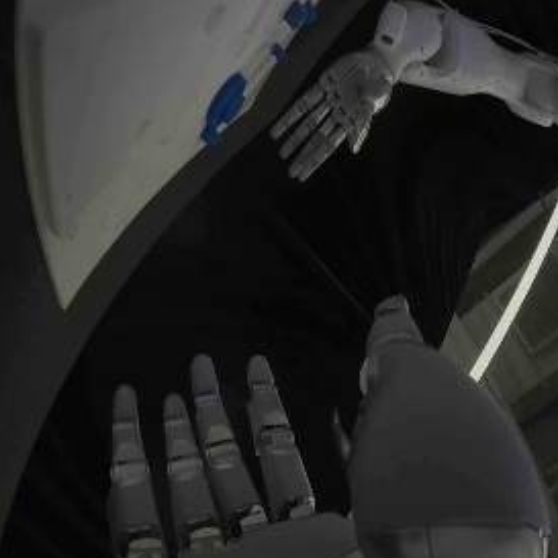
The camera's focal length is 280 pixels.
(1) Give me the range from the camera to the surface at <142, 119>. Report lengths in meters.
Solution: In this image, the depth of the surface at <142, 119> is roughly 0.173 m.
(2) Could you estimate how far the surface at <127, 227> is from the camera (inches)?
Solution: The estimated depth of the surface at <127, 227> from the camera is 12.1 in.
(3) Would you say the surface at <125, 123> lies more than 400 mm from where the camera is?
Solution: no
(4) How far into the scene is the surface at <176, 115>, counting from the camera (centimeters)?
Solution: Looking through the camera, the surface at <176, 115> is about 23.7 cm away.
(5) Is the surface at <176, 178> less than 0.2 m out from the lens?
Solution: no
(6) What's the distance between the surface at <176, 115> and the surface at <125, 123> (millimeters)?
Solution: The Euclidean distance from the surface at <176, 115> to the surface at <125, 123> measures 91 mm.
